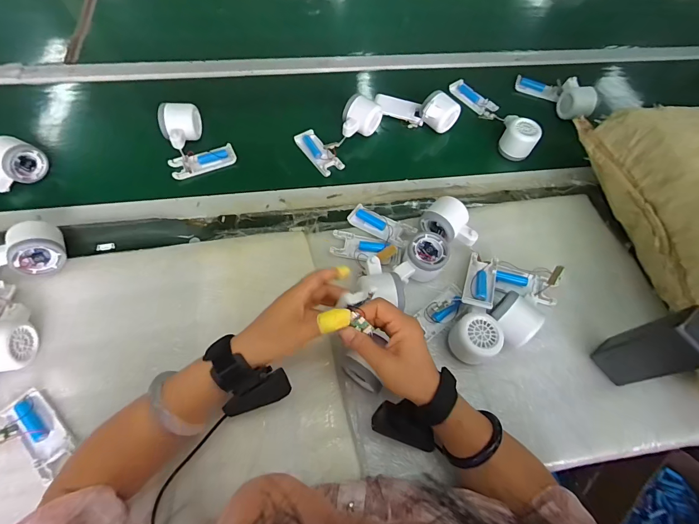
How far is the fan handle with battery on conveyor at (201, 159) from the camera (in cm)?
58.6
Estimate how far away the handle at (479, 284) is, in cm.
49.3
